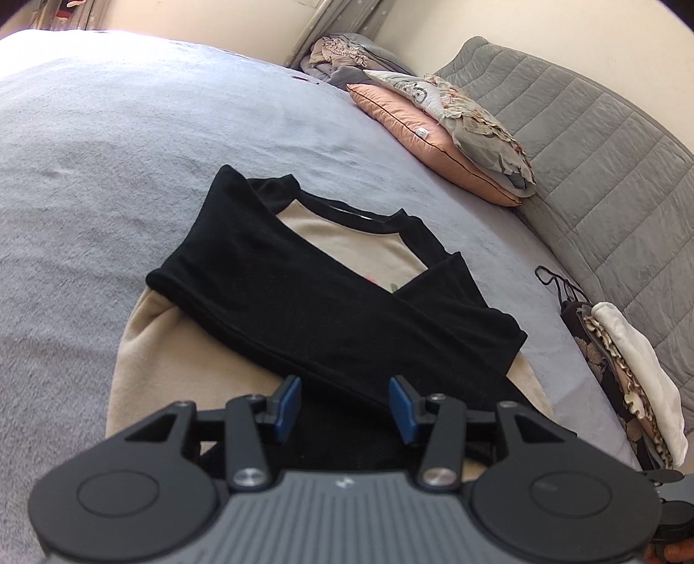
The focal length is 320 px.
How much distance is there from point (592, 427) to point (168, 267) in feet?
1.665

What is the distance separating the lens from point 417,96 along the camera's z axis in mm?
787

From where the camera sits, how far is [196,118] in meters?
0.370

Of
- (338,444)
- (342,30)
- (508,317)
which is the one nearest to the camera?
(338,444)

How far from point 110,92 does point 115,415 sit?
0.511 m

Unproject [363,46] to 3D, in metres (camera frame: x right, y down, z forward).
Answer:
(0.106, -1.463, 1.395)

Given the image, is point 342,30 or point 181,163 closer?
point 181,163

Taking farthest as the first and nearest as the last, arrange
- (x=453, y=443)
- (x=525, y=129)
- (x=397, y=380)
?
(x=525, y=129) → (x=397, y=380) → (x=453, y=443)

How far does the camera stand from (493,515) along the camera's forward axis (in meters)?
0.046

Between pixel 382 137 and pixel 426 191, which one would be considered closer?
pixel 426 191

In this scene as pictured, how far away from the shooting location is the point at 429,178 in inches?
27.65

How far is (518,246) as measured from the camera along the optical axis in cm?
68.0

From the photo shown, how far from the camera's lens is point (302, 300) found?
0.225m

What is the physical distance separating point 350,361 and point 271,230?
128 millimetres

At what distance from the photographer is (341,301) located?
0.798 feet

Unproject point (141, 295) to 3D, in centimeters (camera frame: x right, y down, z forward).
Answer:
(-12.6, -0.7, 17.2)

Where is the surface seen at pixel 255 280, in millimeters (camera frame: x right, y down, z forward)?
(-61, -18, 216)

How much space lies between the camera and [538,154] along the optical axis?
86.5 centimetres

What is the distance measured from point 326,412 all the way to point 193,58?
1.027 m

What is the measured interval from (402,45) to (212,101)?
2.018 metres

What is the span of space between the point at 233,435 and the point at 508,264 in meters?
0.583

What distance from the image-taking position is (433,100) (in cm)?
72.6

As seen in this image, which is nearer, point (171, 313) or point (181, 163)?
point (171, 313)
